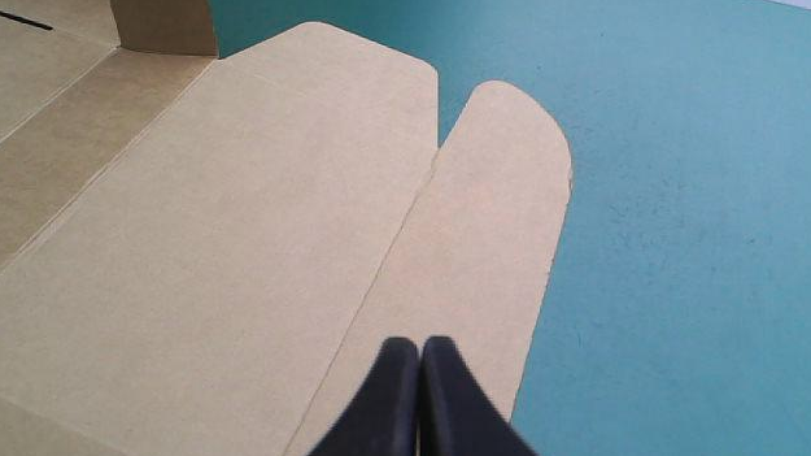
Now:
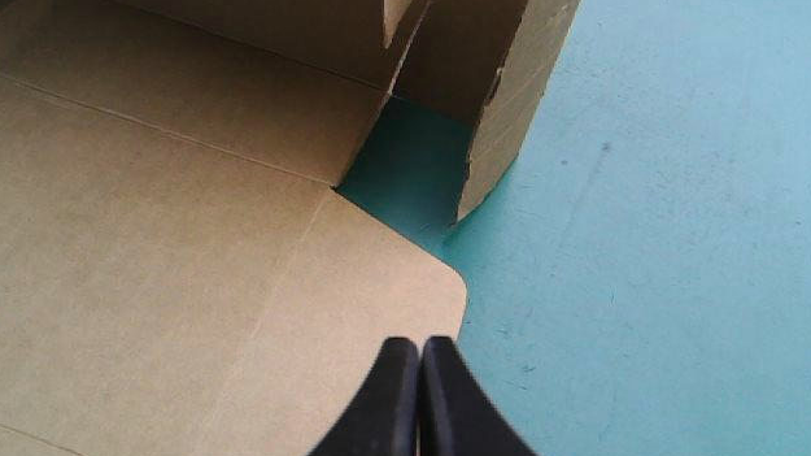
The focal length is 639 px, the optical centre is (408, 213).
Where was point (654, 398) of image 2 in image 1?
[631, 440]
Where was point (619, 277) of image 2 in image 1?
[584, 319]
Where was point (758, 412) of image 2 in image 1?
[735, 440]
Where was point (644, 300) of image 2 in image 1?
[610, 339]
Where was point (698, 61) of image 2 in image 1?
[638, 92]
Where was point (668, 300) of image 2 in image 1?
[634, 336]
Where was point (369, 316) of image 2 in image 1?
[337, 393]
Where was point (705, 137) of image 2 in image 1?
[652, 166]
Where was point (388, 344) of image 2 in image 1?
on the gripper
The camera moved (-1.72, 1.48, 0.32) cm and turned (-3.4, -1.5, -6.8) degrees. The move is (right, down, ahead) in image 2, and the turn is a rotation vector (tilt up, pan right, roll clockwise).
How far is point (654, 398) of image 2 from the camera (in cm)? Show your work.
Match in image 1: (631, 440)
Lens distortion: small
With the camera's turn undone = (631, 440) rotated by (3.4, 1.5, 6.8) degrees = (619, 425)
Parallax in x = 619 − 654 = -35 px
Pixels from centre = 619 − 408 = 211 px
Depth = (focal length × move right − pixels from centre × move ahead) / parallax = (639 × (-1.72) − 211 × 0.32) / (-35) = (-1099.08 − 67.52) / (-35) = -1166.6 / (-35) = 33.3 cm
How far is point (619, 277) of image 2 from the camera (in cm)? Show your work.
Match in image 1: (584, 319)
Lens distortion: small
With the camera's turn undone = (584, 319) rotated by (3.4, 1.5, 6.8) degrees = (589, 302)
Parallax in x = 589 − 619 = -30 px
Pixels from centre = 589 − 408 = 181 px
Depth = (focal length × move right − pixels from centre × move ahead) / parallax = (639 × (-1.72) − 181 × 0.32) / (-30) = (-1099.08 − 57.92) / (-30) = -1157 / (-30) = 38.6 cm
